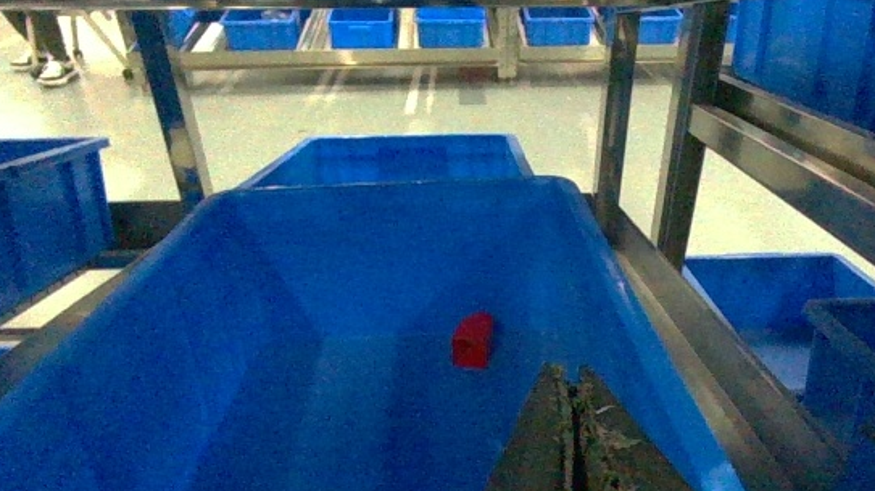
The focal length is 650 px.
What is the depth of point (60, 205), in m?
0.92
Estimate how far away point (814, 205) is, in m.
0.64
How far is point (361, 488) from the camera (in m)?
0.49
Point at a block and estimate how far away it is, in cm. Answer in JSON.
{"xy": [474, 340], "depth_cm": 60.6}
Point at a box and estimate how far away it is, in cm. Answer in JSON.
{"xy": [170, 340], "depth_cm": 46.0}
